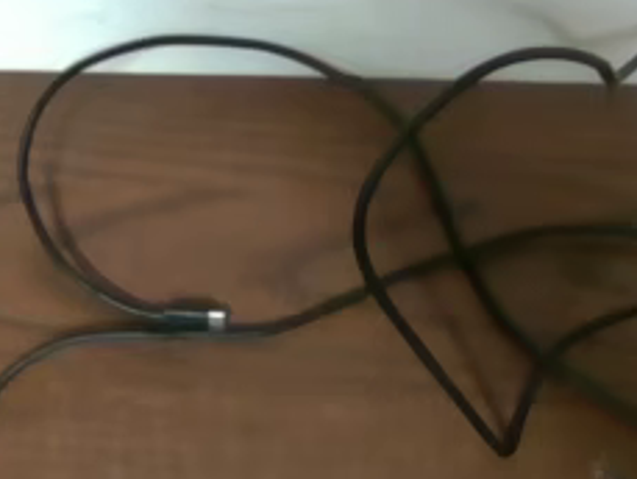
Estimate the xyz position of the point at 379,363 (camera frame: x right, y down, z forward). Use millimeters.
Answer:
(25, 54, 400)

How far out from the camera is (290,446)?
0.384 meters

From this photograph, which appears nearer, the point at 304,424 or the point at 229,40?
the point at 304,424

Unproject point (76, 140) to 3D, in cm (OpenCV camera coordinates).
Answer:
(-12.1, -4.9, 44.1)

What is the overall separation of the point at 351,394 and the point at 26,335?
0.149m

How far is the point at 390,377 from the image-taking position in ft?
1.306

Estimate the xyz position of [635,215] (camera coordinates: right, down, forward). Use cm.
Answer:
(14.0, -1.0, 43.3)

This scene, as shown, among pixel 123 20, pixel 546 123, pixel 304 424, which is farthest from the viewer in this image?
pixel 546 123

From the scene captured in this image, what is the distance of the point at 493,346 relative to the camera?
1.332ft

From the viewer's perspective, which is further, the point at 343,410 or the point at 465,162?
the point at 465,162

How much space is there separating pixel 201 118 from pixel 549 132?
166 mm

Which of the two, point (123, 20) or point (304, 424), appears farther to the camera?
point (123, 20)

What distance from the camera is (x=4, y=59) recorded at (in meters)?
0.449

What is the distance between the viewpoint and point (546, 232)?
1.401 feet

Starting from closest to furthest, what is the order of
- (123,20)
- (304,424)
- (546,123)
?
(304,424) < (123,20) < (546,123)

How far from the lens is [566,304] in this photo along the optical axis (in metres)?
0.415

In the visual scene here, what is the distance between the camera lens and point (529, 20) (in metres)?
0.420

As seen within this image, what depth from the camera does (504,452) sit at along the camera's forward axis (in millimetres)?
385

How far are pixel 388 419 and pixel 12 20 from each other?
0.835ft

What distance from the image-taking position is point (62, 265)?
409 mm

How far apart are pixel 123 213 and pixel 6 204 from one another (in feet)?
0.193

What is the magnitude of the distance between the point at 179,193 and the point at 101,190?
3.8 cm

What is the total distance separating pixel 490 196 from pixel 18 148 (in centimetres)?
23.0
